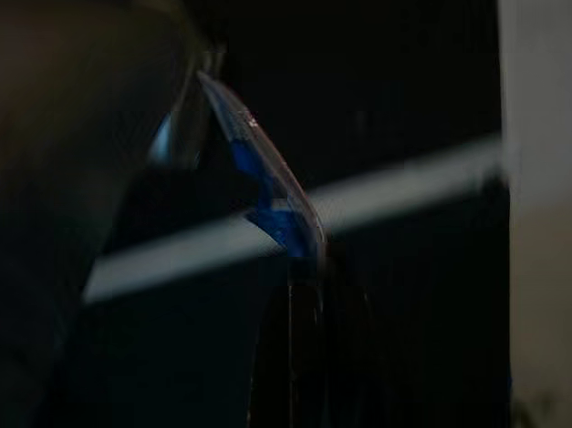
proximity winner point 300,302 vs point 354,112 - point 300,302
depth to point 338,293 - 3.1 inches
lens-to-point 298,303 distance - 3.1 inches
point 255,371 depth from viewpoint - 2.7 inches
